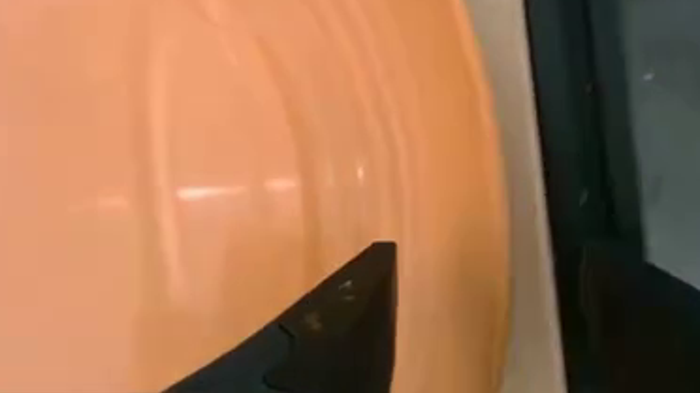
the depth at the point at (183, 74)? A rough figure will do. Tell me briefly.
The range from the camera to the point at (183, 74) is 138mm.
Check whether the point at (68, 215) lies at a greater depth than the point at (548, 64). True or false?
True.
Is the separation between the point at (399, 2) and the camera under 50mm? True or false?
False.
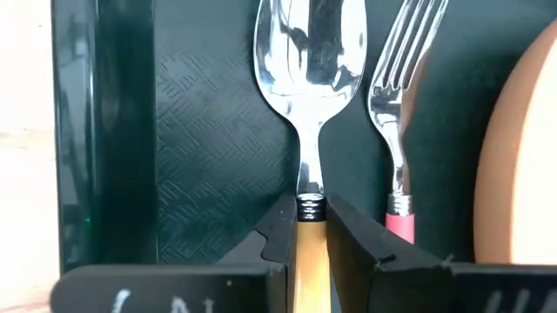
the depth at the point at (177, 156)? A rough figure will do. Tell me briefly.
The range from the camera to the point at (177, 156) is 93mm.
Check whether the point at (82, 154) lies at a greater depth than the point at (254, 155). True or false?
False.
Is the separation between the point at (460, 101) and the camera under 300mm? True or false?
True.
